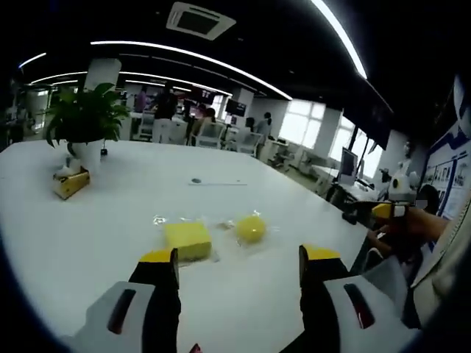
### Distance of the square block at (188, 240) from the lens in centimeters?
27.2

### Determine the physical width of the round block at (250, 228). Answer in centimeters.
7.8

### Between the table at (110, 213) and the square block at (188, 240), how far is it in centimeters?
22.9

